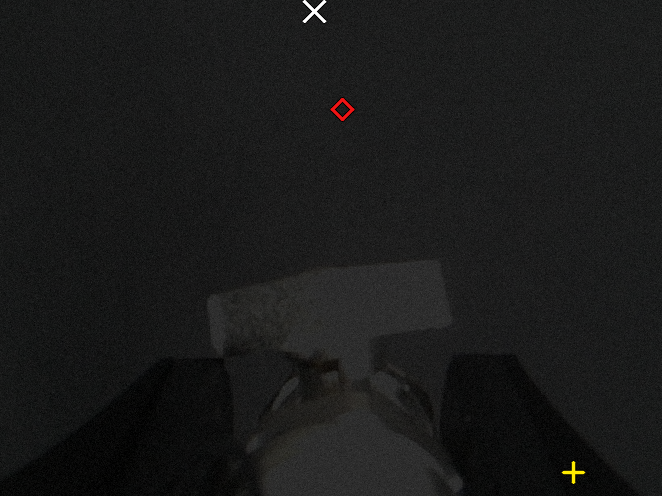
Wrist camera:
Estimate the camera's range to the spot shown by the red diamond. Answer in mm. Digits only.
391
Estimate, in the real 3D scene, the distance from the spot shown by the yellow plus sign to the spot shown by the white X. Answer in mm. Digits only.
381
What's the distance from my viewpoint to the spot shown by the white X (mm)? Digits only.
407
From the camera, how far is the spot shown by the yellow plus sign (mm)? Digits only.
81
